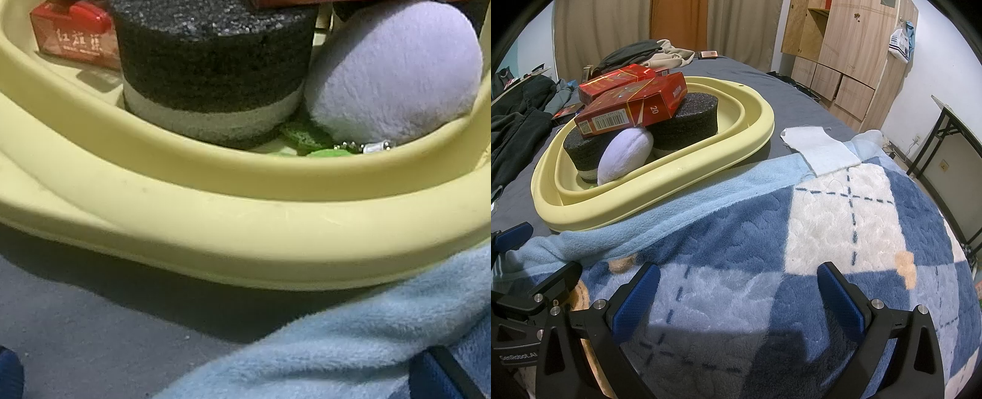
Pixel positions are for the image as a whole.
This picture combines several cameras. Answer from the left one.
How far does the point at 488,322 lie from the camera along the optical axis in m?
0.11

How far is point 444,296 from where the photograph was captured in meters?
0.10

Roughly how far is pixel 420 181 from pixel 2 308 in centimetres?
11.9

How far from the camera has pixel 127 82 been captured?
12.6cm

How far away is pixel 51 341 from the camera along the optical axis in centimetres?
10.4

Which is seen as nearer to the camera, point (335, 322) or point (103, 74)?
point (335, 322)

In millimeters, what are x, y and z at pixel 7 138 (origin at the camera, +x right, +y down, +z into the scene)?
(-62, -17, 108)

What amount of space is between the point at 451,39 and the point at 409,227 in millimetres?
61

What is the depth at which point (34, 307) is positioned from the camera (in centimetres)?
10.9

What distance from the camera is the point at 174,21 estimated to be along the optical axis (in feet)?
0.35

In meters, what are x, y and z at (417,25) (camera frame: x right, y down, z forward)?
(0.049, -0.050, 0.117)

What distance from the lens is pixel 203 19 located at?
0.11m

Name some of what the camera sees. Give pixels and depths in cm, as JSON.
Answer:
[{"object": "white plush ball", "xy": [397, 69], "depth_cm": 11.8}, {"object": "dark foam cylinder", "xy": [211, 58], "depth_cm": 11.0}, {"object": "pale yellow basin", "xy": [241, 222], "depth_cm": 9.1}]

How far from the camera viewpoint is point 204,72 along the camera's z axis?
11.3 centimetres

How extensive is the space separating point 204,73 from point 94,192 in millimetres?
42

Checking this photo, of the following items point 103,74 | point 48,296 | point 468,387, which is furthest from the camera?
point 103,74

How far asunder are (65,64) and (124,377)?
12.4cm

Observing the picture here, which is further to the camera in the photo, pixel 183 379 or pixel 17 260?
pixel 17 260
